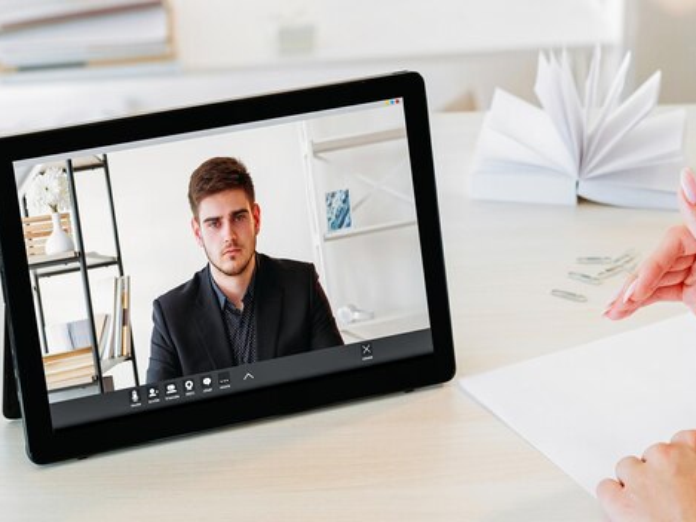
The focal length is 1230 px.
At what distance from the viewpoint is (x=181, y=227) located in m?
0.99

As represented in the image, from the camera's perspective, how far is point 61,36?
9.11ft

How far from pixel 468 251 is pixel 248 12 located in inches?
68.1

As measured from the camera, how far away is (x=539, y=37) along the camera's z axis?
2.73 metres

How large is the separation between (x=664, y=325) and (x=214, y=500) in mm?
476

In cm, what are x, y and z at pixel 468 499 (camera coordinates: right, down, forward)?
(9, 18, 92)

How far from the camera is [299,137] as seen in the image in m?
1.01

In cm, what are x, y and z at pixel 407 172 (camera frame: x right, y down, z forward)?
(5, -8, 104)

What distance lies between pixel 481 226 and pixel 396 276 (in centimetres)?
38

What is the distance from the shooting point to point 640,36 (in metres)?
2.75

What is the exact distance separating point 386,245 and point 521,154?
1.49 feet

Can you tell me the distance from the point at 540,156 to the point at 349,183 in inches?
19.6

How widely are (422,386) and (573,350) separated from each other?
154mm

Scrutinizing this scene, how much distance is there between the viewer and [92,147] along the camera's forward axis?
0.98 meters

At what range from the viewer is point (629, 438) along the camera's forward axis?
98 centimetres

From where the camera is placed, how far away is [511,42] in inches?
107

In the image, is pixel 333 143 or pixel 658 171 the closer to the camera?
pixel 333 143

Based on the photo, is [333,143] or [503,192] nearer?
[333,143]

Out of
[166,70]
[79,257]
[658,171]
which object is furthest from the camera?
[166,70]

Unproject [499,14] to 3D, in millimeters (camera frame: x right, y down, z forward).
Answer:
(351, -573, 2832)

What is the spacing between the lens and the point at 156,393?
1.00 metres

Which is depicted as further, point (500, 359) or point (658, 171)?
point (658, 171)

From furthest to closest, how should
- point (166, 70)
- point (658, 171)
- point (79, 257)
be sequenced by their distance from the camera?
1. point (166, 70)
2. point (658, 171)
3. point (79, 257)
